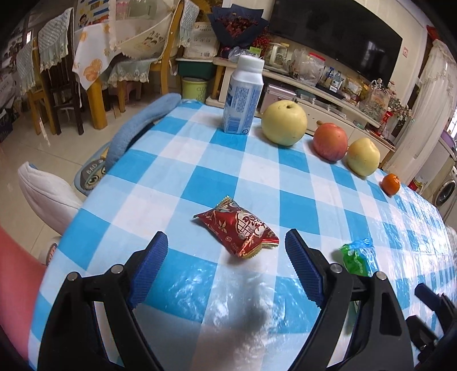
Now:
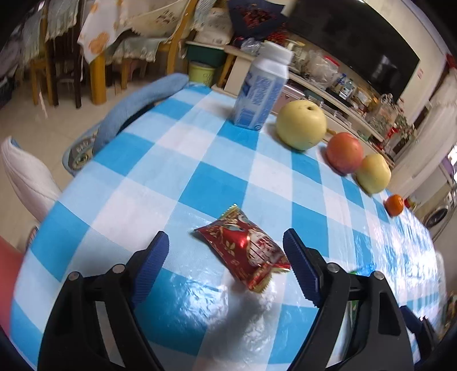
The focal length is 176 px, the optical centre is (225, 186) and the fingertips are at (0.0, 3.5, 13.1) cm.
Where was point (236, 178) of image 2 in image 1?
[228, 175]
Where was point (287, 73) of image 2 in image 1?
[262, 79]
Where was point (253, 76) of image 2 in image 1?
[233, 87]
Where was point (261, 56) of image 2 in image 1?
[237, 69]
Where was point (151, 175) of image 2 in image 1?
[157, 180]
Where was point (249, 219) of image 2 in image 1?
[239, 205]
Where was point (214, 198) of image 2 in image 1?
[210, 193]
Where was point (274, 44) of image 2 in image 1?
[248, 55]
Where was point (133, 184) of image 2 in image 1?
[143, 188]
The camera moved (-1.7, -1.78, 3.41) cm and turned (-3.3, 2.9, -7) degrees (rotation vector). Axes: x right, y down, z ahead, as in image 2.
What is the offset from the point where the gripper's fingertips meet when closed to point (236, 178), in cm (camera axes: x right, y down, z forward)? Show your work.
Same point in image 1: (228, 175)
Lens distortion: small
Without the rotation = (228, 175) rotated by (3.3, -2.9, 7) degrees = (221, 165)
Parallax in x = 221 − 236 = -15 px
Pixels from centre = 221 − 225 = -4 px
Depth = (focal length × move right − pixels from centre × move ahead) / parallax = (176 × (-1.7) − (-4) × 3.41) / (-15) = (-299.2 − (-13.64)) / (-15) = -285.56 / (-15) = 19.0 cm
Right of the camera = (x − centre x) × depth / focal length = (236 − 225) × 19.0 / 176 = 1.2 cm
Down from the camera = (y − centre y) × depth / focal length = (178 − 186) × 19.0 / 176 = -0.9 cm
From the fingertips = (right, down, depth) − fingertips = (1.2, -0.9, 19.0) − (0.0, 3.5, 13.1) = (1.2, -4.4, 5.9) cm
Between the fingers? no
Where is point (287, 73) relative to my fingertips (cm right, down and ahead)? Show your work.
Same point in image 1: (262, 79)
Lens distortion: too large to triangulate
Depth by eye ≈ 18.7 cm
Right of the camera ≈ 8.2 cm
Down from the camera ≈ -15.1 cm
From the fingertips = (right, down, depth) − fingertips = (8.2, -15.1, 18.7) − (0.0, 3.5, 13.1) = (8.2, -18.6, 5.6) cm
Between the fingers? no
